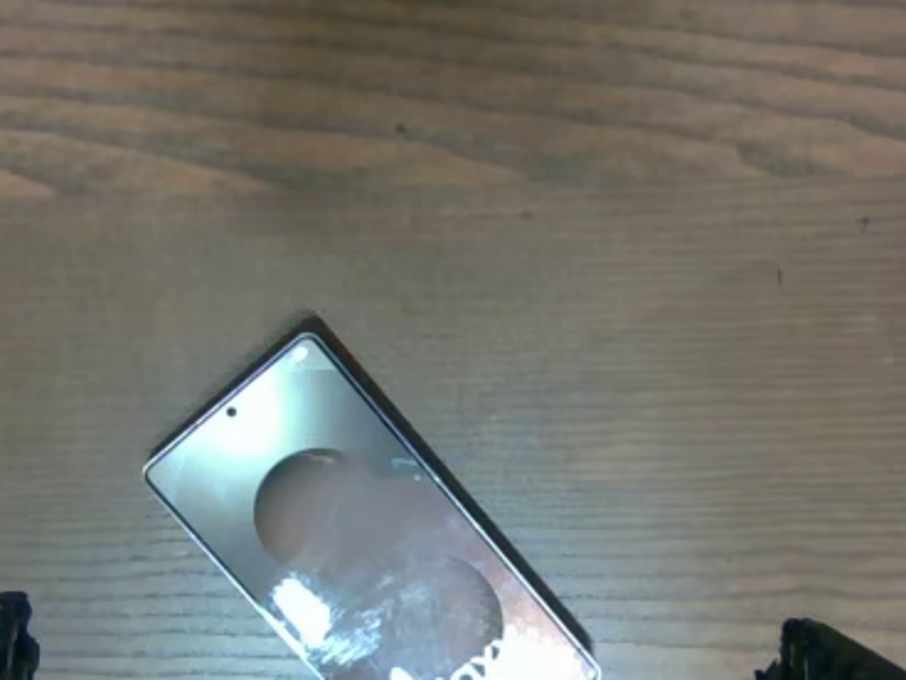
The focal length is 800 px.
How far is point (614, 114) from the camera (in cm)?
28.2
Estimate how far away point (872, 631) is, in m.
0.304
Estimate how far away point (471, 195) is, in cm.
28.0
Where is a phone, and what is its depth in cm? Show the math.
Pixel: (331, 516)
Endpoints: (288, 642), (461, 491)
Span in the image = sqrt((461 - 288)^2 + (642 - 491)^2) = 230 px
True span: about 8.0 cm
Depth = focal length * true span / span in the image = 800 * 8.0 / 230 = 27.8 cm
